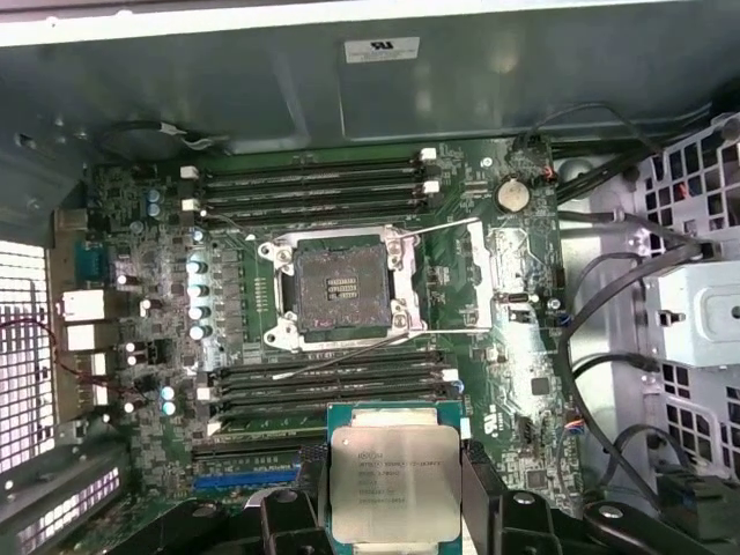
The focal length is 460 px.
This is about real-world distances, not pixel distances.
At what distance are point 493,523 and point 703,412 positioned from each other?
8.92 inches

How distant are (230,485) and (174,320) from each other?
10.8cm

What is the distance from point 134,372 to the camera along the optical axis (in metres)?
0.287

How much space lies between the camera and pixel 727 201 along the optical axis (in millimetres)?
238

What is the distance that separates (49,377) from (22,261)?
0.065m

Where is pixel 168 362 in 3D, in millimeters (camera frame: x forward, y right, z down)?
(289, -126, 51)

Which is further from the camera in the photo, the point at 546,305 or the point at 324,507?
the point at 546,305

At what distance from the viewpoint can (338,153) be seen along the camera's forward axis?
0.295m

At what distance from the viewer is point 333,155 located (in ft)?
0.970

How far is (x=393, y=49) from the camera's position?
187 millimetres

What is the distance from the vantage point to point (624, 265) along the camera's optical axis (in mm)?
311

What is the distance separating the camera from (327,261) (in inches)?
11.48

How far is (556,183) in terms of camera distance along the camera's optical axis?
313 millimetres

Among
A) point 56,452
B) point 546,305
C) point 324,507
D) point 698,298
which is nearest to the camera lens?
point 324,507

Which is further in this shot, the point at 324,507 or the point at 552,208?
the point at 552,208

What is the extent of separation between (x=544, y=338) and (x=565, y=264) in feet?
0.181

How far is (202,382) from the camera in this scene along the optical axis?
0.270 m

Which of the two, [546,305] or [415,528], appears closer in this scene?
[415,528]

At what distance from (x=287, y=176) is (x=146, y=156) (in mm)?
88

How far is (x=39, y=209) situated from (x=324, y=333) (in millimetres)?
167

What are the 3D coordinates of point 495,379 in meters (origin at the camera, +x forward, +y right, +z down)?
(0.293, 0.081, 0.062)

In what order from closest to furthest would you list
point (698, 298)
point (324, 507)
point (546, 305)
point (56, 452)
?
point (324, 507)
point (698, 298)
point (56, 452)
point (546, 305)

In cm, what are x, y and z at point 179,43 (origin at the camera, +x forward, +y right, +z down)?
(15.4, -6.3, -8.1)
